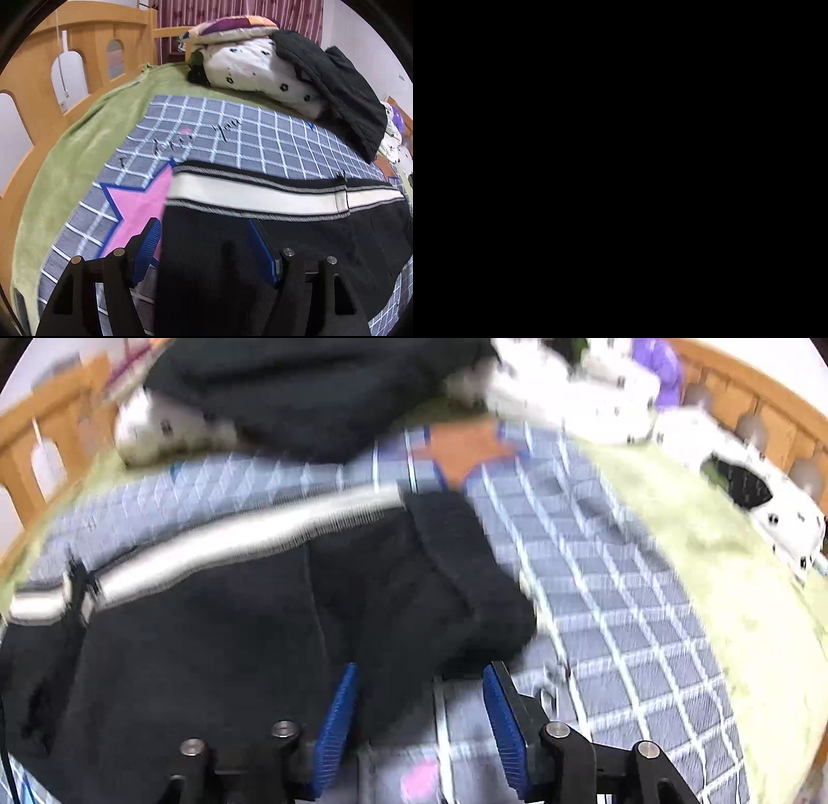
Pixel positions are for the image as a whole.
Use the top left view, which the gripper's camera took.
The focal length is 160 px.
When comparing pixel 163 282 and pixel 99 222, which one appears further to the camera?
pixel 99 222

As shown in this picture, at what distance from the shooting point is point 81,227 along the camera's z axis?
0.151 meters

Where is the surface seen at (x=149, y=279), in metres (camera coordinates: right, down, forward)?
(-0.055, 0.101, 0.131)

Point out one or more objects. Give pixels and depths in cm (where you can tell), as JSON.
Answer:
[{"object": "green blanket", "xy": [77, 144], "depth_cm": 25.6}, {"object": "pink star", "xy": [134, 204], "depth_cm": 18.9}, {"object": "light wooden rail", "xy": [77, 39]}, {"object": "maroon striped curtain", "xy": [232, 13]}, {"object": "grey-blue checked sheet", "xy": [258, 128], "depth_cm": 31.2}, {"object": "dark garment", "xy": [335, 85]}]

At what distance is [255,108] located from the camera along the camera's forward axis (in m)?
0.327

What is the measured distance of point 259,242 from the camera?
0.089m

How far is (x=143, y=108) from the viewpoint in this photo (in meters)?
0.328

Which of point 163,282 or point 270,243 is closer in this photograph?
point 270,243

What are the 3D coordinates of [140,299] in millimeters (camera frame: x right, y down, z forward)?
(-63, 118, 116)

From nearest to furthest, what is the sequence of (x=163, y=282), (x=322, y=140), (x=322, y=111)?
(x=163, y=282) < (x=322, y=140) < (x=322, y=111)

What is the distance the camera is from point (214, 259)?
0.453 feet

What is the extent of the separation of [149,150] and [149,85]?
0.389 m

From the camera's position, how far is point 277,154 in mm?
270

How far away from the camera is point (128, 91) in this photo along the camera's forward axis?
443 millimetres

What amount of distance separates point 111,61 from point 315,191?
0.679 m

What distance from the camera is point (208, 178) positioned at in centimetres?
17.9

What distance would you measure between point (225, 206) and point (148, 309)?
0.454 ft

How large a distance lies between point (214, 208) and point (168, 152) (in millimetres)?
133
